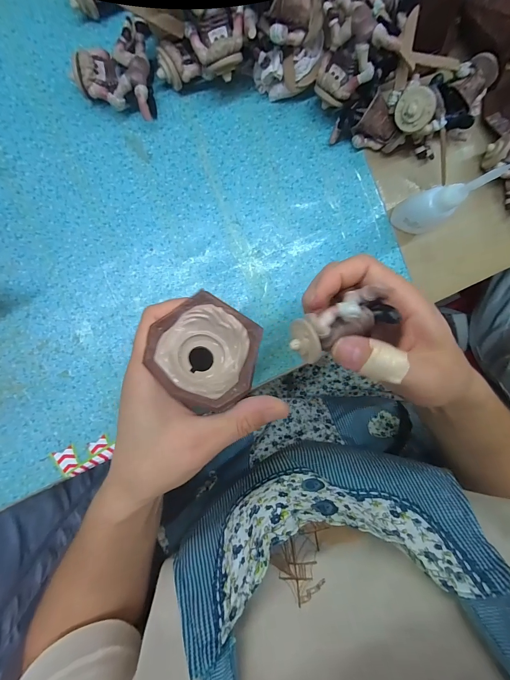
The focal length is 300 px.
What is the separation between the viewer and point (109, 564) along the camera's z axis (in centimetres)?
22.0

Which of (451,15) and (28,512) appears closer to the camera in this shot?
(451,15)

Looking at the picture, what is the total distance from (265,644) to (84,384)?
219 millimetres

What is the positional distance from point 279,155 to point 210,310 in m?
0.171

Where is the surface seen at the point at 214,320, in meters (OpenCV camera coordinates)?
(-0.024, -0.012, 0.182)

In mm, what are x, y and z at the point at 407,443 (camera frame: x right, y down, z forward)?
(188, 128, 375)

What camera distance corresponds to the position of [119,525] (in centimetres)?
20.0

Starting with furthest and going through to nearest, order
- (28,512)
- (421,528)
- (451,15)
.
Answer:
1. (28,512)
2. (451,15)
3. (421,528)

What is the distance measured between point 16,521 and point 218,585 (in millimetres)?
521

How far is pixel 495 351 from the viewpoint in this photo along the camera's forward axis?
1.661ft

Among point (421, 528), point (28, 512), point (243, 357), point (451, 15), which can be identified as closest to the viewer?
point (243, 357)

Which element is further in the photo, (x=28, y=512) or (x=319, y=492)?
(x=28, y=512)

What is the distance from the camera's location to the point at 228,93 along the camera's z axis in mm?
255

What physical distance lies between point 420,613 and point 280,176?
12.58 inches

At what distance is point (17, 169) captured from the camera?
0.243 metres

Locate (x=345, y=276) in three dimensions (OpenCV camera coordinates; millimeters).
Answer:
(53, -37, 178)

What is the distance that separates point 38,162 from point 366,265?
0.268 meters

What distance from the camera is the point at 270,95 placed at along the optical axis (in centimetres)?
25.4

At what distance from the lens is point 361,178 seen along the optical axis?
0.889 feet

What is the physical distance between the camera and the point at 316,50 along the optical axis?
0.769ft

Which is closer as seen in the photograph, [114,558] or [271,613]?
[271,613]

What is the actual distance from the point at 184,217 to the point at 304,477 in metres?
0.231

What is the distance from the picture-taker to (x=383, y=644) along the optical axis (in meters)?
0.167
